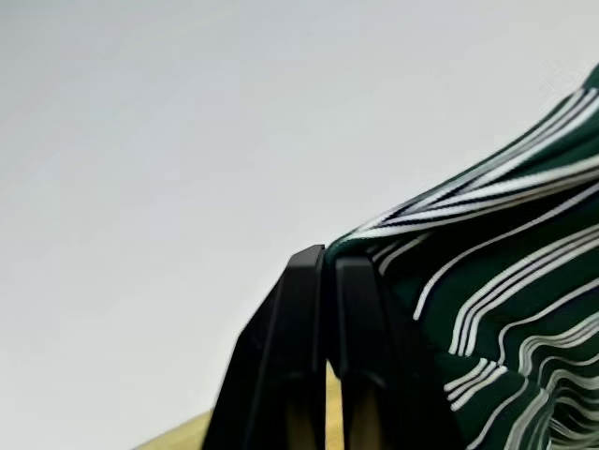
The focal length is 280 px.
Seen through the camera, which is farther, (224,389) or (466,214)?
(466,214)

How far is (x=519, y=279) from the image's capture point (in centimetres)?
9.0

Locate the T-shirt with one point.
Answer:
(496, 282)

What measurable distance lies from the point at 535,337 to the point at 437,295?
1.97 inches

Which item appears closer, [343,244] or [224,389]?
[224,389]

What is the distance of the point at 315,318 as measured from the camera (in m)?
0.061

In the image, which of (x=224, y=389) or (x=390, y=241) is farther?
(x=390, y=241)

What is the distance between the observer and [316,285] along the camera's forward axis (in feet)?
0.226

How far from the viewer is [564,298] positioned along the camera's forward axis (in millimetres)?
95

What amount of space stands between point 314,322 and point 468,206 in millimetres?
64

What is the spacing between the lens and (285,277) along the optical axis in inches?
2.89

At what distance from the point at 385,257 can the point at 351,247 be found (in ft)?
0.037

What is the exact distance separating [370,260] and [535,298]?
64 mm

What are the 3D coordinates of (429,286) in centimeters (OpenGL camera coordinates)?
(4.0, -1.4, -9.2)

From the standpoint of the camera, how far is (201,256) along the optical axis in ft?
1.464

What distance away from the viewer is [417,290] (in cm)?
9.1

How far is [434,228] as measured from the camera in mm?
80

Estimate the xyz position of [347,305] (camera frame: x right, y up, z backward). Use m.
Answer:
(0.009, -0.014, -0.064)
